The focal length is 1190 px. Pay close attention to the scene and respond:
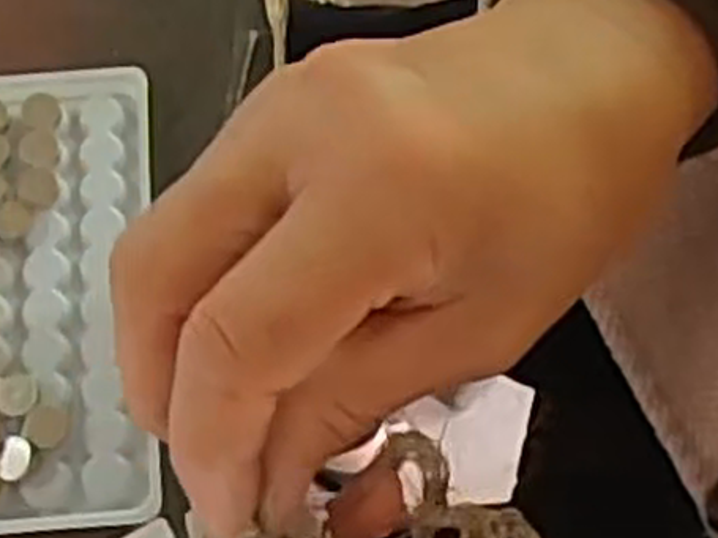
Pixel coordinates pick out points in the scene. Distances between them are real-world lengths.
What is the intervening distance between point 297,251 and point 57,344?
14.6 cm

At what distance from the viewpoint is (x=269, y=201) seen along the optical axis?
0.682 feet

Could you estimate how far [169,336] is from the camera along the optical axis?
216 mm

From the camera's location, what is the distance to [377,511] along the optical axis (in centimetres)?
24.0

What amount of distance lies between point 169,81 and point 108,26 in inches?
1.06

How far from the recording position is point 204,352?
0.658ft

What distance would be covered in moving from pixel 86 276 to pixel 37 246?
16 millimetres

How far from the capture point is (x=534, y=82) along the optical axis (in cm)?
22.0

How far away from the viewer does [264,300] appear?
197 mm

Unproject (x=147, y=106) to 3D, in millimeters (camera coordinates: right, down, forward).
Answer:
(-62, -48, 345)

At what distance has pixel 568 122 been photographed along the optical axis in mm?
221

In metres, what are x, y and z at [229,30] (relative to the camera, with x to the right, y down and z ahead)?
(-0.039, -0.072, 0.353)

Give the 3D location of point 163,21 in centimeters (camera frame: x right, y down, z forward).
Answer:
(-6.0, -7.6, 35.5)

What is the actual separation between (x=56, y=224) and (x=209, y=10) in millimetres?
82

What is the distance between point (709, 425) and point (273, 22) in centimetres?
18.0

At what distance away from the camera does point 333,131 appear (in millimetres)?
200

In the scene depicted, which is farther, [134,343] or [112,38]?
[112,38]

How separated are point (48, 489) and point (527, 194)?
164 mm

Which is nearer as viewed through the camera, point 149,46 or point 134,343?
point 134,343

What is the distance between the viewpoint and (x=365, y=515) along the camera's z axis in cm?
24.0
